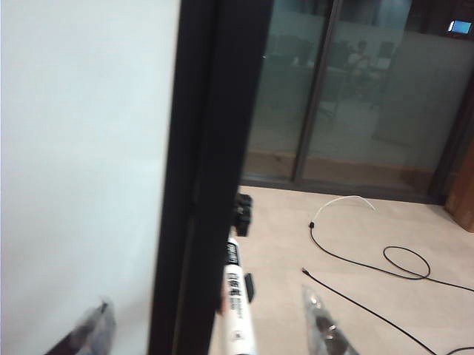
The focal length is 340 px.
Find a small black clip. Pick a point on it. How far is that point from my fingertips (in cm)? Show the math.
Where the fingertips would meet: at (209, 307), depth ≈ 9.6 cm
Small black clip: at (243, 212), depth ≈ 18.0 cm
Forward = object depth - fingertip depth = 18.0 - 9.6 = 8.4 cm
Right of the fingertips ≈ 1.0 cm
Down from the fingertips ≈ -1.8 cm
Total distance = √(forward² + right² + down²) = √(8.4² + 1.0² + (-1.8)²) = 8.6 cm
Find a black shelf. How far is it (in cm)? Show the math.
Pixel: (211, 222)
Opposite edges: (166, 171), (240, 181)
Size in the image = √((240 - 166)² + (181 - 171)²) = 75 px
Actual size ≈ 3.7 cm
Depth = focal length × actual size / size in the image = 340 × 3.7 / 75 = 16.8 cm
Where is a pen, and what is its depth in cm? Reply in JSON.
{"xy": [237, 302], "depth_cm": 18.5}
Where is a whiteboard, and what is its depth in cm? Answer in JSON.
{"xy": [81, 148], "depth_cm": 16.1}
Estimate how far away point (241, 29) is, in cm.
13.6
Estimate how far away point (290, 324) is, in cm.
133.3
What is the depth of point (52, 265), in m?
0.184
